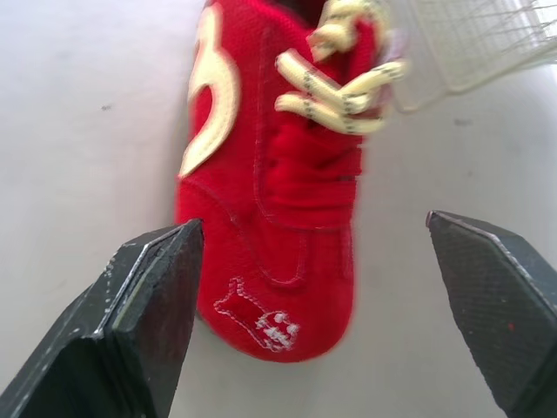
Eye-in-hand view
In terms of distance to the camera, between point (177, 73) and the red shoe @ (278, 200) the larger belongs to point (177, 73).
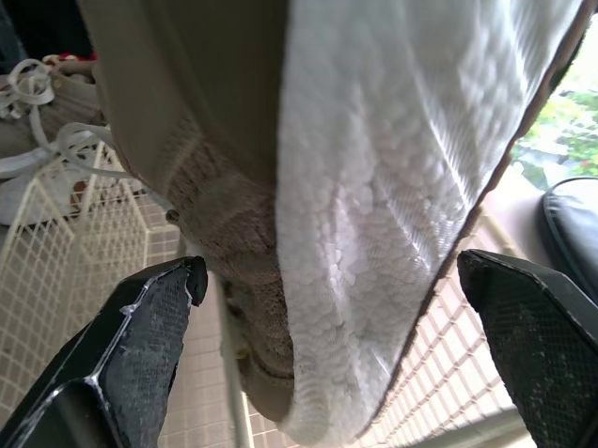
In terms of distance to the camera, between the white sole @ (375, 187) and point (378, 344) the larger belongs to point (378, 344).
